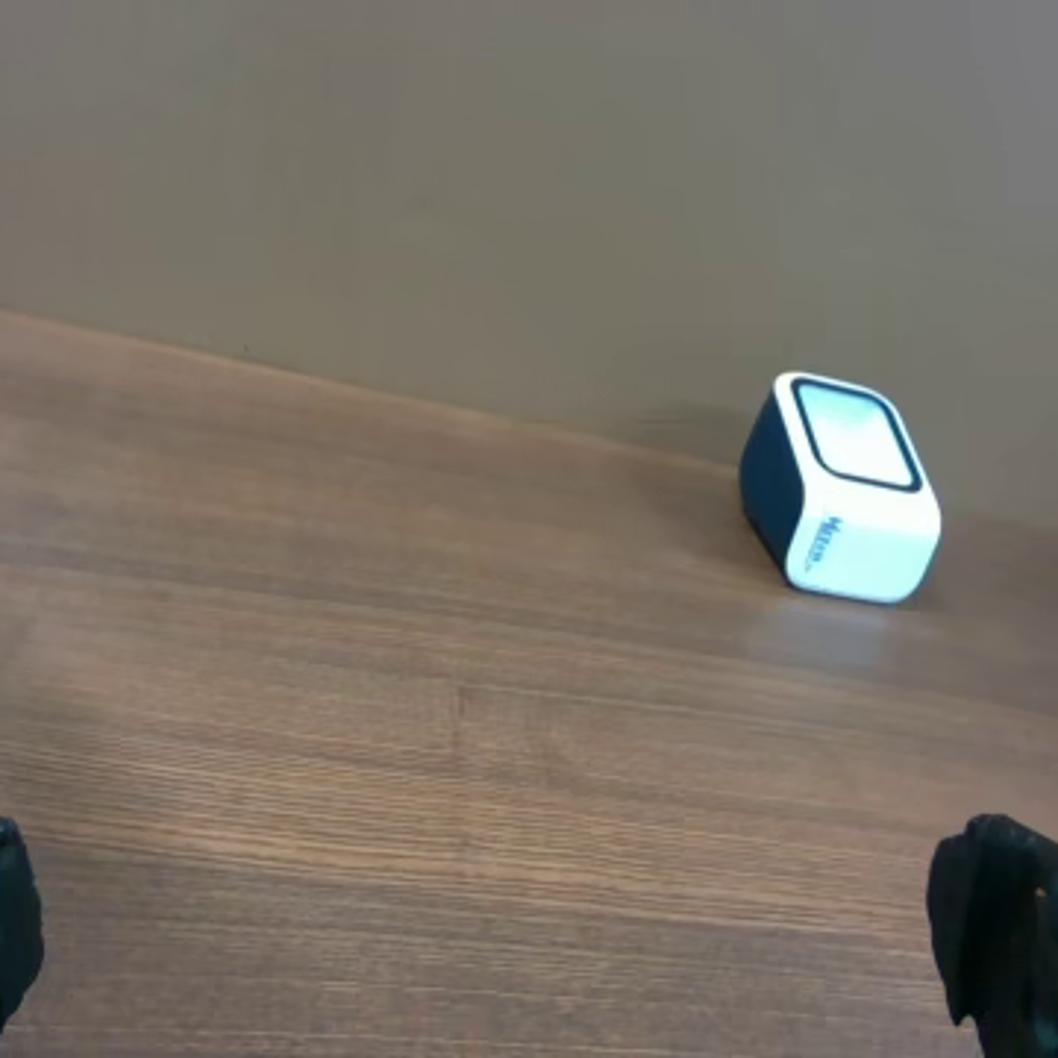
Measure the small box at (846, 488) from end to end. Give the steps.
Real size ≈ 11.4 cm
Edge pixels: (743, 471), (937, 504)
Size in the image = √((937 - 743)² + (504 - 471)²) = 197 px
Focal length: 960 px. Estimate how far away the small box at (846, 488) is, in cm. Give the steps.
Depth = focal length · real size / size in the image = 960 · 11.4 / 197 = 55.6 cm
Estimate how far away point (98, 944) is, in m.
0.258
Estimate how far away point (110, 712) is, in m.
0.329
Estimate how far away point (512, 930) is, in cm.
29.8
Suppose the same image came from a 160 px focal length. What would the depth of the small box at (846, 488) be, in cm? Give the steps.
Depth = focal length · real size / size in the image = 160 · 11.4 / 197 = 9.3 cm
